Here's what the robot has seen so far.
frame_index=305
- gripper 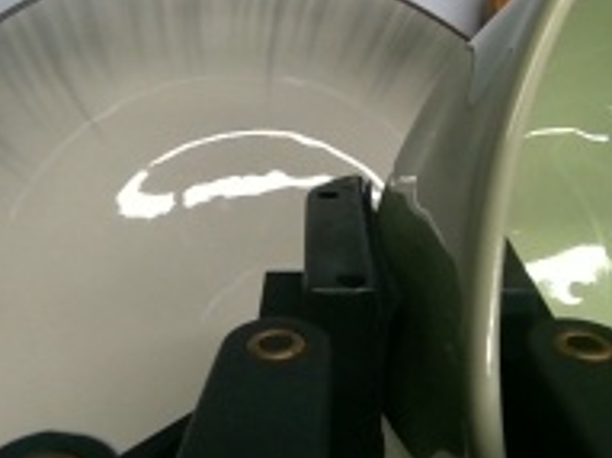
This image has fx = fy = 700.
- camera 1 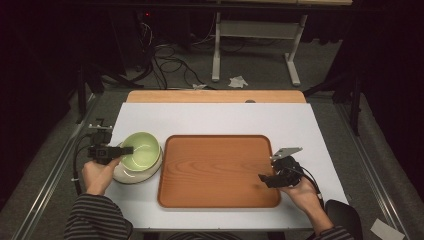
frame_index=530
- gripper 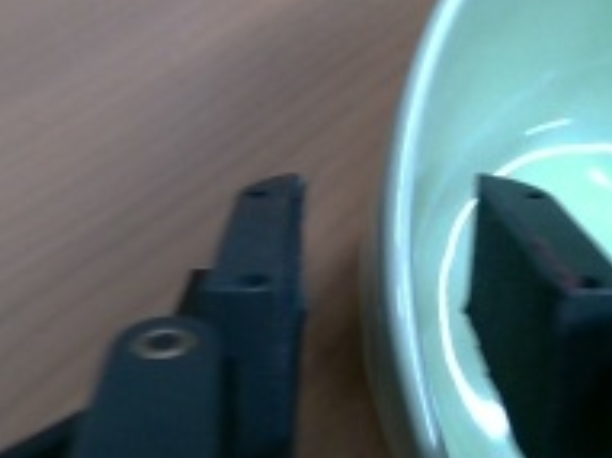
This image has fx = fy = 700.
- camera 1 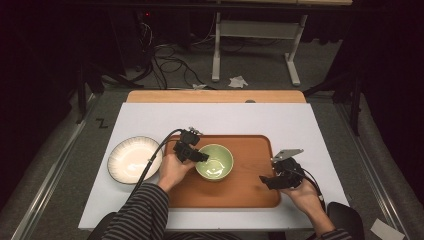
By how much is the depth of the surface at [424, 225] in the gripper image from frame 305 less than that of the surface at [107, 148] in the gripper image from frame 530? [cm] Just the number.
4.1
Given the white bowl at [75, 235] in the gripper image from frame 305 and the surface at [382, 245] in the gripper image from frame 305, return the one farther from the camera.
white bowl at [75, 235] in the gripper image from frame 305
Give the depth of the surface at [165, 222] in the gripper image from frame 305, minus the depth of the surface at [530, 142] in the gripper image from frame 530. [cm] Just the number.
4.2
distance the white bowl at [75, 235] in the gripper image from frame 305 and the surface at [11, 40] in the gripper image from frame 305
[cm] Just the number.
4.5
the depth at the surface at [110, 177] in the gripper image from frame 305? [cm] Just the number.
16.5
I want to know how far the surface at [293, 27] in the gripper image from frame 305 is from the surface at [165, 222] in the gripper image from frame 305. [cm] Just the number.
6.0
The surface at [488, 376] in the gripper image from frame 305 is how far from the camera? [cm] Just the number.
7.0
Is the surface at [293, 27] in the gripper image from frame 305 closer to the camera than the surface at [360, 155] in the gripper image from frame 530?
no
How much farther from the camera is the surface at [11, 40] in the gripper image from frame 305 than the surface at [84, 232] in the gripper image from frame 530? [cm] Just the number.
2.3
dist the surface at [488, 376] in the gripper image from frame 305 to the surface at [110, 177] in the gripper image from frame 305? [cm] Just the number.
11.8
